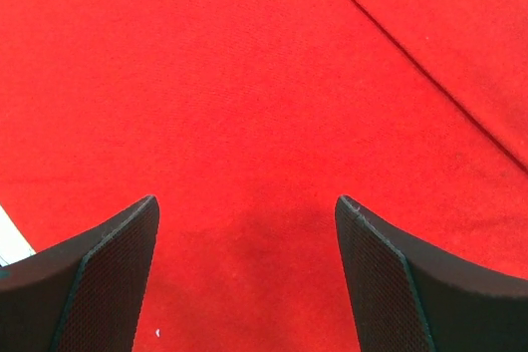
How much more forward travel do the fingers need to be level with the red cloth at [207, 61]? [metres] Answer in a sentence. The approach depth from the fingertips to the red cloth at [207, 61] is about 0.123 metres.
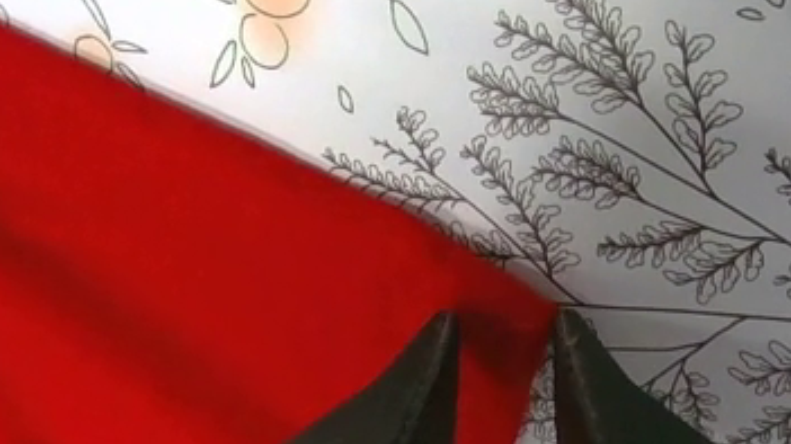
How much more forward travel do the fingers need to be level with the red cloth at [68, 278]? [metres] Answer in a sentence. The approach depth from the fingertips to the red cloth at [68, 278] is about 0.024 metres.
